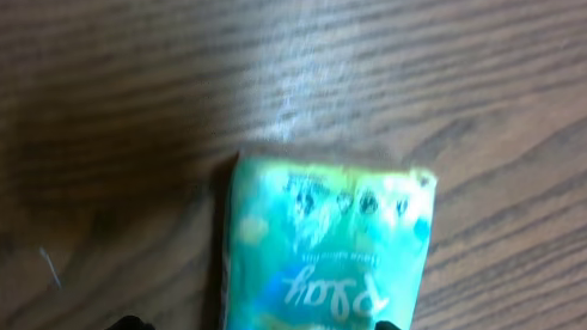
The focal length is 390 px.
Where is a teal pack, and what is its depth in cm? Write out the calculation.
Position in the image: (326, 234)
Endpoints: (225, 284), (415, 299)
Apparent size = √((415 − 225)² + (299 − 284)²) = 191 px
True size ≈ 5.1 cm
Depth = focal length × true size ÷ apparent size = 390 × 5.1 ÷ 191 = 10.4 cm
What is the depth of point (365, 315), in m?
0.100
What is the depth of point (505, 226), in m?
0.133
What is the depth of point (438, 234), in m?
0.131
